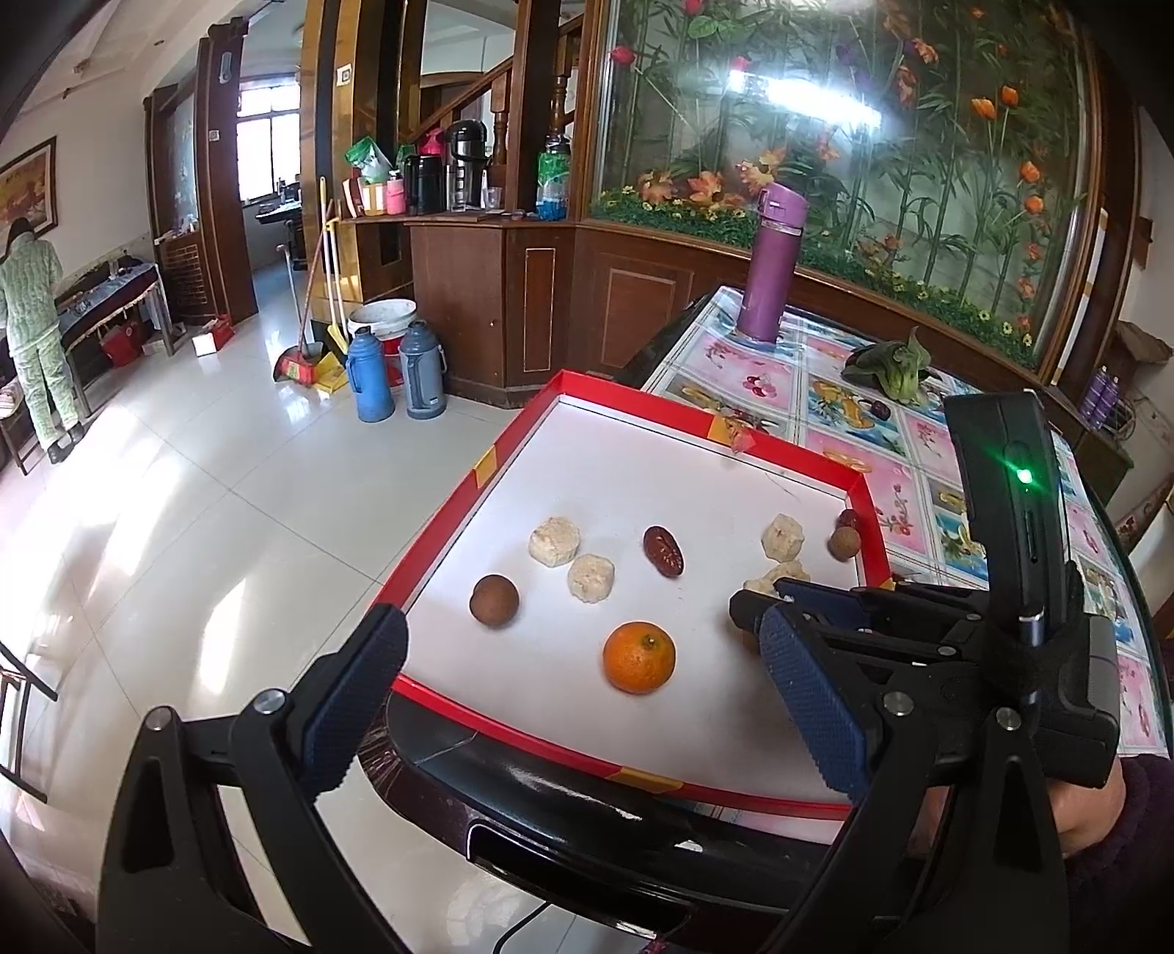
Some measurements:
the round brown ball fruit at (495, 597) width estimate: 2 centimeters
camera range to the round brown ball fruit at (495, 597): 20 centimeters
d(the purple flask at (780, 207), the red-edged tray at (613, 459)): 43 centimeters
